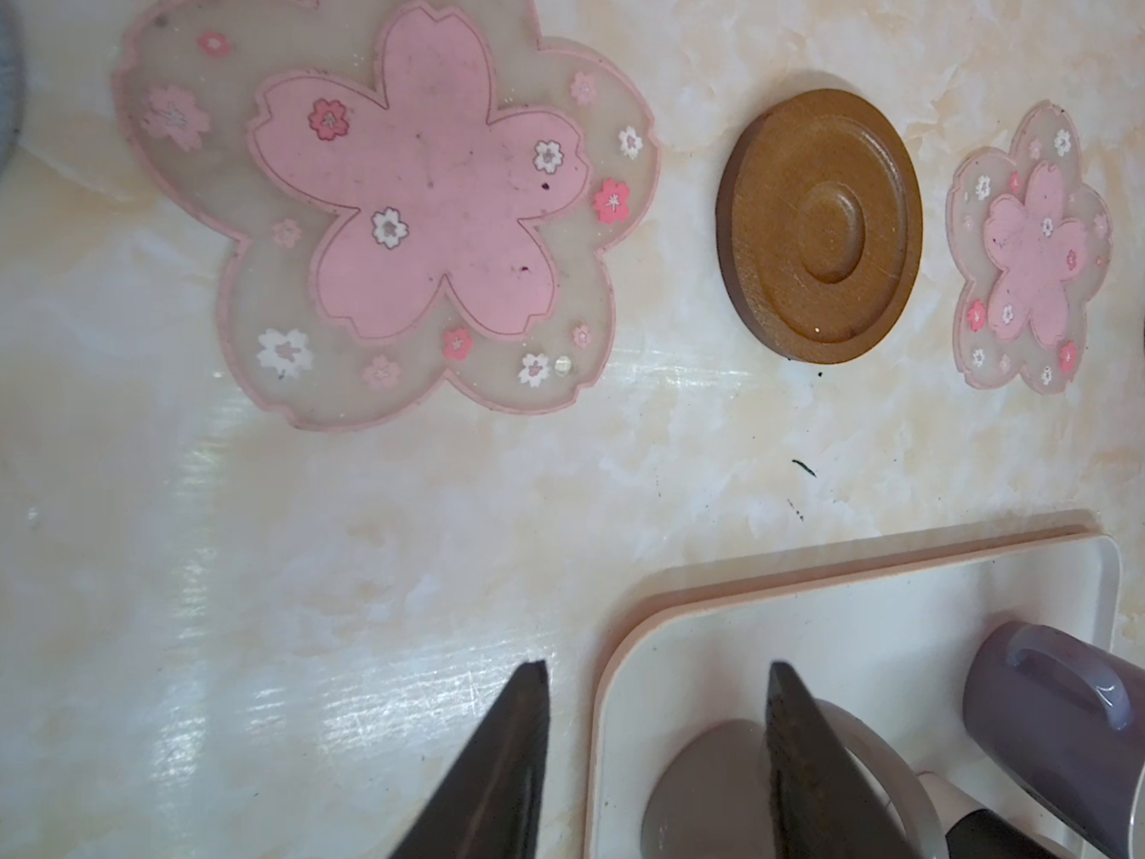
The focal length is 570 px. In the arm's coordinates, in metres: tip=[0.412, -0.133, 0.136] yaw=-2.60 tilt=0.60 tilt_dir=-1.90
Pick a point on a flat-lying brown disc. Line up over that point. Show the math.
Flat-lying brown disc: at (817, 190)
Where the gripper would land: (499, 485)
Error right in the picture ≈ 0.137 m
Error up in the picture ≈ 0.104 m
Picture right, in the arm's axes = (cos(yaw), sin(yaw)) = (cos(-2.60), sin(-2.60)) = (-0.857, -0.516)
Picture up, in the arm's axes = (-sin(yaw), cos(yaw)) = (0.516, -0.857)
Move = error right × picture right + error up × picture up = 0.137 × (-0.857, -0.516) + 0.104 × (0.516, -0.857) = (-0.064, -0.160) m
New position = tip + move = (0.412, -0.133) + (-0.064, -0.160) = (0.348, -0.293) m
Length of the move = √((-0.064)² + (-0.160)²) = 0.172 m
Lined up before the move (within 0.02 m)? 0.172 ≥ 0.02, so no
